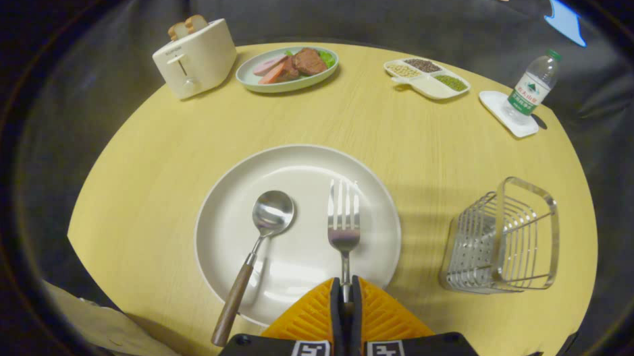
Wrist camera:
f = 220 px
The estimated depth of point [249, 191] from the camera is 26 cm.
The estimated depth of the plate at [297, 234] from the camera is 23 cm.
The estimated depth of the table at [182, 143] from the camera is 36 cm.
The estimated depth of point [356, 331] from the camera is 7 cm.
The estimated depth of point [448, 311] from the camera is 17 cm.
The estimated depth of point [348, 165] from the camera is 26 cm.
